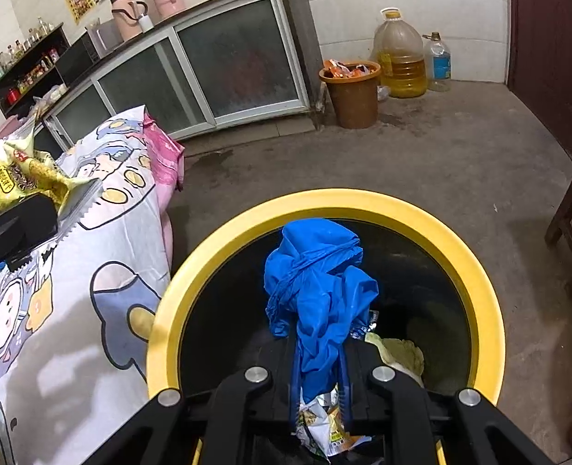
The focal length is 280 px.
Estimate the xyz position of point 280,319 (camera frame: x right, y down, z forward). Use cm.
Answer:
(-0.3, 3.6, 11.4)

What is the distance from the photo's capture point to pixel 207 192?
3.972 ft

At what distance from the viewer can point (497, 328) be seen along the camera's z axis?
13.6cm

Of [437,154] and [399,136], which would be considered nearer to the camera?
[437,154]

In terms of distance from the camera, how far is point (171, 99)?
1225 mm

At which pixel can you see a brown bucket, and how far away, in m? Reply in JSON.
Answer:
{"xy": [355, 94], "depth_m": 1.074}

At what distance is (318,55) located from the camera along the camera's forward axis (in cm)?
133.9

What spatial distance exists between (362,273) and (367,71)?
1.26 meters

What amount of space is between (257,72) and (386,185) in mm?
735

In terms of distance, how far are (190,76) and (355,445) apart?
138.4 cm

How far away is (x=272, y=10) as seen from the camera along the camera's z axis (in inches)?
33.54

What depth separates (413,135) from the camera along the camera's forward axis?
3.524 feet

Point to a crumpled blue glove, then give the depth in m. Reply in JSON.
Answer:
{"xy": [317, 288], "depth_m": 0.103}

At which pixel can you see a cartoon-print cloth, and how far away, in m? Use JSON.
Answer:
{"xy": [86, 270], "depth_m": 0.247}

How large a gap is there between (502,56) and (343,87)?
3.775 ft

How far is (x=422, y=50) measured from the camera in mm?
1128

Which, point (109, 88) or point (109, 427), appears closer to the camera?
point (109, 427)

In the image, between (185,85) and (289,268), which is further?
(185,85)

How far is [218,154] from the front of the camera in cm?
140.9

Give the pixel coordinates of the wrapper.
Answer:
(12, 177)

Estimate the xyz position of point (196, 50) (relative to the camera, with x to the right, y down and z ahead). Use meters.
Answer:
(-0.410, -0.793, 1.014)
